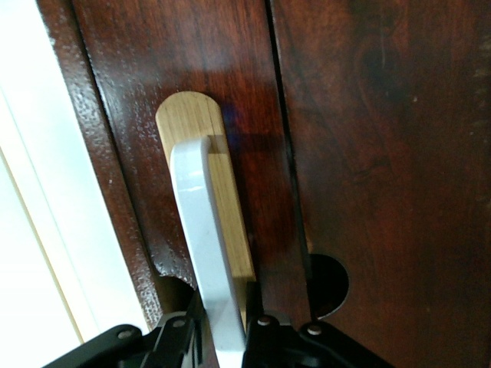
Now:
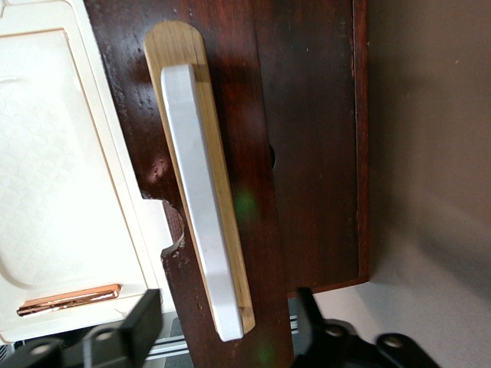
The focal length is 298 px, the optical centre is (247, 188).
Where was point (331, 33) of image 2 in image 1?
[463, 66]
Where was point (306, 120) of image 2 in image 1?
[407, 221]
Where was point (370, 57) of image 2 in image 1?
out of view
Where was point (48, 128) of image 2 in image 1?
out of view
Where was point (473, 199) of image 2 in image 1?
out of view
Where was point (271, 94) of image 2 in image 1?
[346, 179]
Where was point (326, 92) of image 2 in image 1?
[446, 172]
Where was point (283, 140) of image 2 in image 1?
[364, 255]
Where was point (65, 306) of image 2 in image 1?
out of view
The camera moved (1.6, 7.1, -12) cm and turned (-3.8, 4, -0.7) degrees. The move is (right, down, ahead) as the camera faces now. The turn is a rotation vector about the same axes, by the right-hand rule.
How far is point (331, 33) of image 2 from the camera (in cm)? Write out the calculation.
In image 1: (463, 66)
Lens distortion: small
With the camera's turn undone = (463, 66) rotated by (3.8, -4, 0.7) degrees = (440, 51)
Disparity in x = 440 − 331 = 109 px
Pixels from centre = 440 − 247 = 193 px
Depth = (focal length × move right − pixels from centre × move ahead) / disparity = (298 × 1.6 − 193 × (-12)) / 109 = (476.8 − (-2316)) / 109 = 2792.8 / 109 = 25.6 cm
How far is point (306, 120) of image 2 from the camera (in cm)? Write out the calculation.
In image 1: (407, 221)
Lens distortion: small
With the camera's turn undone = (407, 221) rotated by (3.8, -4, 0.7) degrees = (380, 202)
Disparity in y = 202 − 120 = 82 px
Pixels from centre = 202 − 188 = 14 px
Depth = (focal length × move down − pixels from centre × move ahead) / disparity = (298 × 7.1 − 14 × (-12)) / 82 = (2115.8 − (-168)) / 82 = 2283.8 / 82 = 27.9 cm
